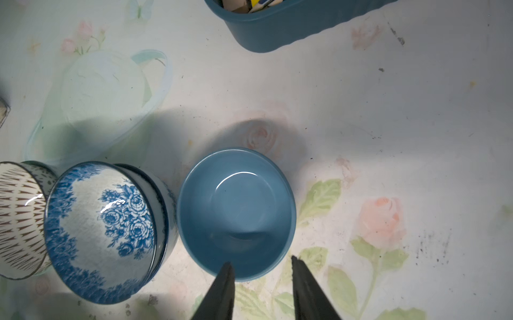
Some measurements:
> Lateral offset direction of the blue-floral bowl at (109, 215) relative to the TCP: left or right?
My answer: left.
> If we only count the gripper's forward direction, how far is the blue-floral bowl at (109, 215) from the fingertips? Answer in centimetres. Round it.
About 9 cm along the axis.
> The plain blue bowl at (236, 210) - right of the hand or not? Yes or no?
no
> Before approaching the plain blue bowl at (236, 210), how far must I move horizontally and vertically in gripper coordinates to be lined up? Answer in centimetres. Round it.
Move 3 cm to the left and 5 cm down.
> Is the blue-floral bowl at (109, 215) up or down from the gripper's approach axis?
Go down.
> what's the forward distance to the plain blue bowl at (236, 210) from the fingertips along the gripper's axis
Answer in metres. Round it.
0.10 m.
